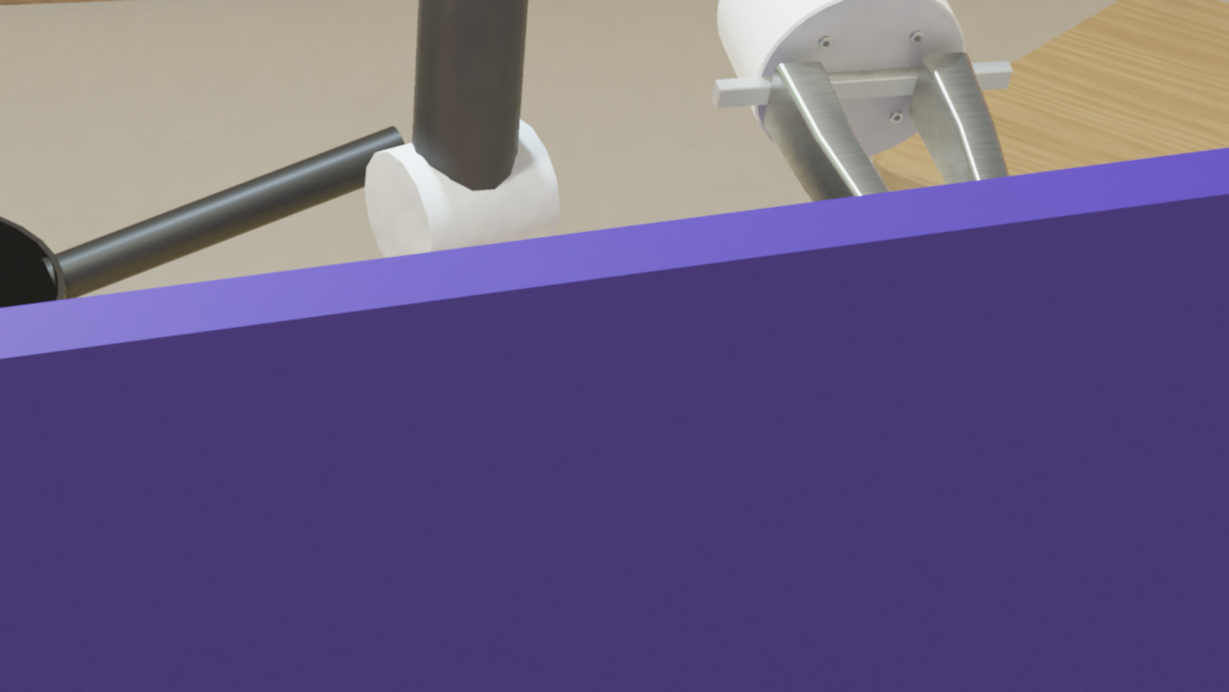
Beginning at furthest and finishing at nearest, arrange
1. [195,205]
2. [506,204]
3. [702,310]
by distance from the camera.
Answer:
[195,205], [506,204], [702,310]

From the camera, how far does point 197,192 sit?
3363 millimetres

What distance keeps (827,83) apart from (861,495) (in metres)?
0.444

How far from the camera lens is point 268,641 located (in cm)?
67.3

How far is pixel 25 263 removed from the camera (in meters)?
1.480

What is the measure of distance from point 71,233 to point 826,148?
7.452 feet

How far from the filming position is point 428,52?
1.309 m

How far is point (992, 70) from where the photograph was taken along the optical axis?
1158 mm

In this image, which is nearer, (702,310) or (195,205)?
(702,310)

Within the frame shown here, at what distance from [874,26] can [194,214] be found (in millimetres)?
437

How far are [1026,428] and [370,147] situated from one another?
2.695ft

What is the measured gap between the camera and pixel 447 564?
67.6 centimetres

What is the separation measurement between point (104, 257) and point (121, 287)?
1.751m

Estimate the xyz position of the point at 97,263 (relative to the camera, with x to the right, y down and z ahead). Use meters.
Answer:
(-0.231, -0.037, 1.454)

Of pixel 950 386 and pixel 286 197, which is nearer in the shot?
pixel 950 386

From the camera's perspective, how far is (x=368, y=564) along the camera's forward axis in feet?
2.201

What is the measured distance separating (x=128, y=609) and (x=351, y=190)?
2.763ft

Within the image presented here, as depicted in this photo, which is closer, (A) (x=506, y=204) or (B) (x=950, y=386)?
(B) (x=950, y=386)

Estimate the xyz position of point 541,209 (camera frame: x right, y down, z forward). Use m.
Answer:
(-0.030, -0.057, 1.356)

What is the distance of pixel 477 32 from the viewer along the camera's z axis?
129.4 centimetres

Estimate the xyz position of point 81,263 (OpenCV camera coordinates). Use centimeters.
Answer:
(-23.7, -3.7, 145.2)

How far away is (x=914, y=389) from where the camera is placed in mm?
687

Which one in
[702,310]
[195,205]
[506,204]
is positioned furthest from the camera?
[195,205]
